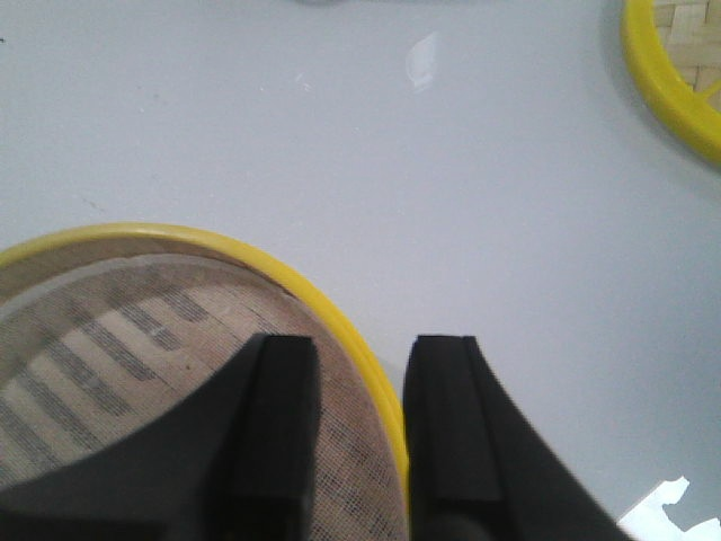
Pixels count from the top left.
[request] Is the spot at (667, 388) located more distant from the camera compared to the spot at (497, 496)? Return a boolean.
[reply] True
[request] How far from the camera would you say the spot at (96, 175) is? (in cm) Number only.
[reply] 36.6
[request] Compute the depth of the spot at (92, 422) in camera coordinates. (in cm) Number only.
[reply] 26.2
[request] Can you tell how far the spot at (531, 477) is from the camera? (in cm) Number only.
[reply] 7.4
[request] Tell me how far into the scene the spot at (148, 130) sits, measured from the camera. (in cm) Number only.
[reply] 37.5
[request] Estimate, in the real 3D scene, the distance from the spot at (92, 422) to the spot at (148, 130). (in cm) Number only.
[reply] 19.7
